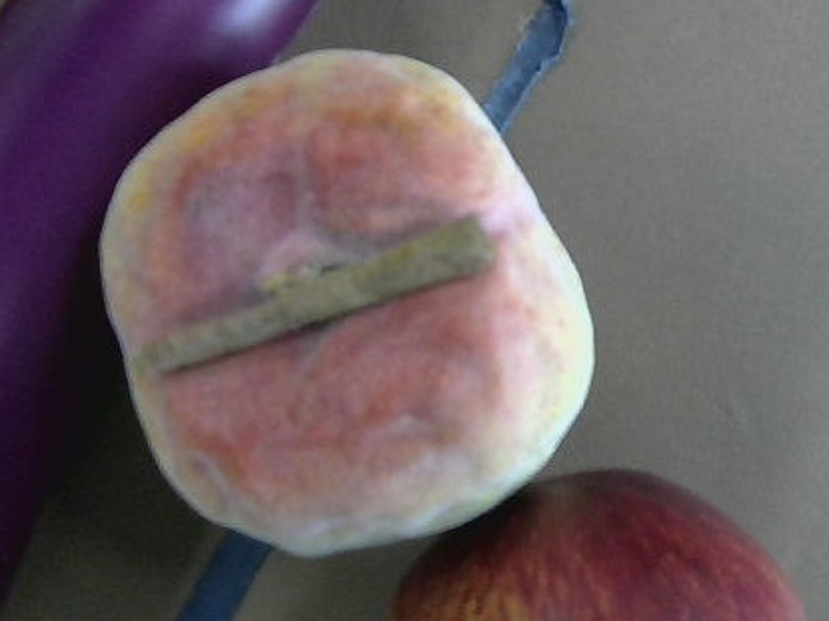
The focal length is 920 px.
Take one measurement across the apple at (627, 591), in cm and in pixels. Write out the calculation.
Physical size ≈ 6.1 cm
Edge pixels: (398, 591), (792, 591)
Size in the image = 792 − 398 = 394 px
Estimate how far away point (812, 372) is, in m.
0.203
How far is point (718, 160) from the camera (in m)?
0.204
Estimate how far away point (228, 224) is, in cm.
12.9
